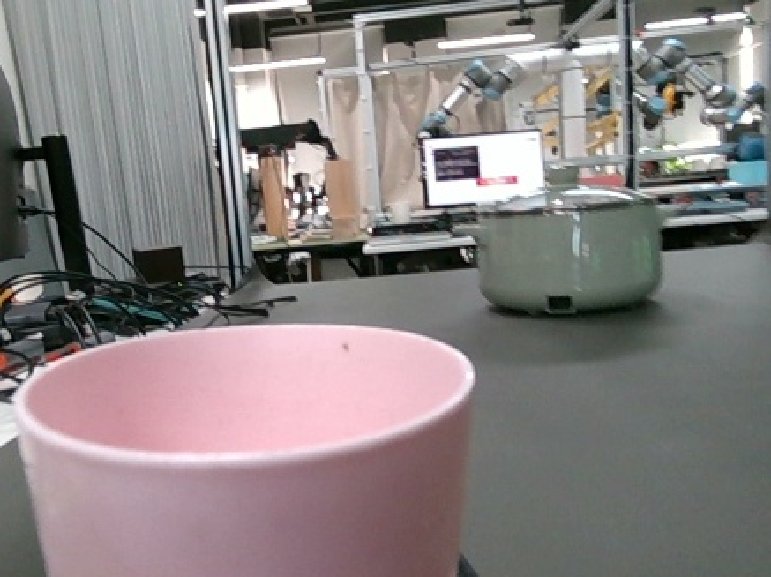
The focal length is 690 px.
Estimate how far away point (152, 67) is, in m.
2.596
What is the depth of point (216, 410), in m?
0.143
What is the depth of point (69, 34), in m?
2.601
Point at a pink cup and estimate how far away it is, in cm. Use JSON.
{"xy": [246, 539], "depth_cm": 8.2}
